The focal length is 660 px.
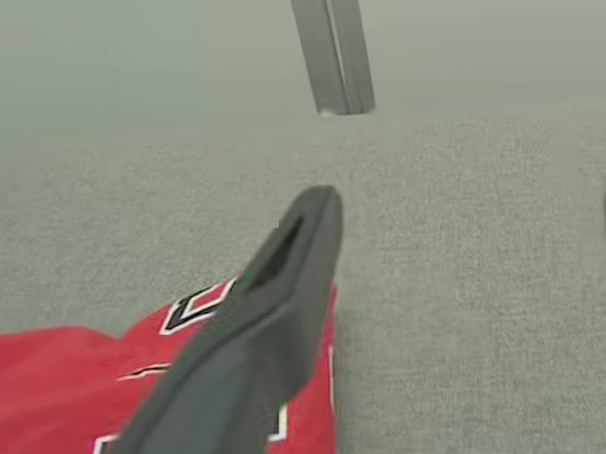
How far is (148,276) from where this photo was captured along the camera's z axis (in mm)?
357

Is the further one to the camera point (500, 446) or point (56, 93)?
point (56, 93)

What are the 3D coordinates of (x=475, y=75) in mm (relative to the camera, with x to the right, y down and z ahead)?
(195, -173, 733)

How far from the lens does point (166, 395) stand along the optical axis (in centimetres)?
7.8

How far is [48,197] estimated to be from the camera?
0.459m

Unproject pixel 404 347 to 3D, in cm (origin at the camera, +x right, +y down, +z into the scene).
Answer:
(4.2, 5.0, 27.8)

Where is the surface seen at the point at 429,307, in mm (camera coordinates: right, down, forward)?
(55, 36, 292)

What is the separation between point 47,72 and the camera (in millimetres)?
883

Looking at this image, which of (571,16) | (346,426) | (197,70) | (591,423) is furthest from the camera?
(197,70)

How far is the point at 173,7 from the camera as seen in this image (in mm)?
784

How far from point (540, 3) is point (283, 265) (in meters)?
0.669

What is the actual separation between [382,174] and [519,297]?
0.443 ft

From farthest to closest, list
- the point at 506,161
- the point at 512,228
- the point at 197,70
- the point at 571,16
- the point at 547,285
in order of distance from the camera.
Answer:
the point at 197,70
the point at 571,16
the point at 506,161
the point at 512,228
the point at 547,285

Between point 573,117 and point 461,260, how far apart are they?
6.62 inches

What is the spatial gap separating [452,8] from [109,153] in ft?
1.301

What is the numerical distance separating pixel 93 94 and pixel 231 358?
0.859m

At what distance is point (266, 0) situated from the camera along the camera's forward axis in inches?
29.48

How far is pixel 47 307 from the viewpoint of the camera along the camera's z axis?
0.354m

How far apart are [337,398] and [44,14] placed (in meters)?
0.722

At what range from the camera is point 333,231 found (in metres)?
0.105

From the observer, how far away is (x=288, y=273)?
0.093 metres

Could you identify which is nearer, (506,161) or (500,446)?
(500,446)

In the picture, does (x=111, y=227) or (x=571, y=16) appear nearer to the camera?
(x=111, y=227)
